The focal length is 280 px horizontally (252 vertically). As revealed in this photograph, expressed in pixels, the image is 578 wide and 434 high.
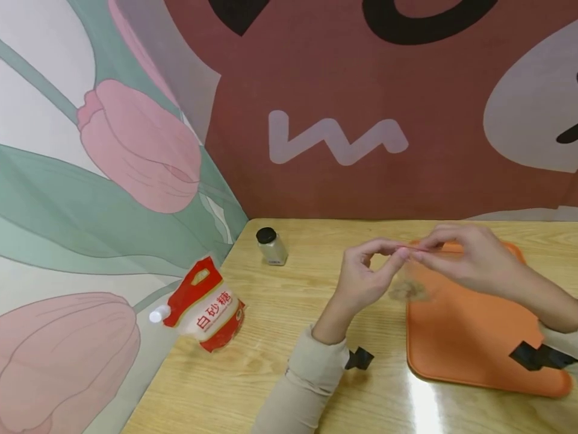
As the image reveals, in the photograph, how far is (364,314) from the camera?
0.533m

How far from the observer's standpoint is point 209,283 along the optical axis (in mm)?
505

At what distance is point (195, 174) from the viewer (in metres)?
0.641

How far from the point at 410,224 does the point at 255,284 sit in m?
0.406

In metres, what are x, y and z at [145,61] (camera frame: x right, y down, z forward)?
(-0.249, -0.302, 0.524)

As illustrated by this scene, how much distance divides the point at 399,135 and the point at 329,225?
0.321 meters

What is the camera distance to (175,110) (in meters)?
0.602

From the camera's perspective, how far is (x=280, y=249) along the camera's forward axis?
65.9cm

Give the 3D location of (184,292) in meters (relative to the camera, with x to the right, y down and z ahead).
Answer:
(-0.165, 0.133, 0.473)

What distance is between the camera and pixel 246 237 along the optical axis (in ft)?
2.628

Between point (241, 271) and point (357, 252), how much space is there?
39.8 centimetres

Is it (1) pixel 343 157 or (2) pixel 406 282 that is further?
(1) pixel 343 157

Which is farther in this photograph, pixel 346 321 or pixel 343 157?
pixel 343 157

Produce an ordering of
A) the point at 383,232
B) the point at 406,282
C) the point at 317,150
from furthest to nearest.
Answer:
the point at 383,232, the point at 317,150, the point at 406,282

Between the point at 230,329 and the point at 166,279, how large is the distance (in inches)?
6.77

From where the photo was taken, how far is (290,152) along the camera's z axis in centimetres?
61.3

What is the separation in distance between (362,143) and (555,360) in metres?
0.450

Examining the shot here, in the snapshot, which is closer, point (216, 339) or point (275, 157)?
point (216, 339)

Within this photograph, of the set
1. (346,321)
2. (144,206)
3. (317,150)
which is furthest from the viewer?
(317,150)

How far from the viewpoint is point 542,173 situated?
0.499 meters

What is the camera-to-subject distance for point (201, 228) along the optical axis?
0.672 metres

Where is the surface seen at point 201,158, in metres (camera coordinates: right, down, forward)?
(-0.197, -0.147, 0.669)

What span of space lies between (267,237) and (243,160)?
212mm
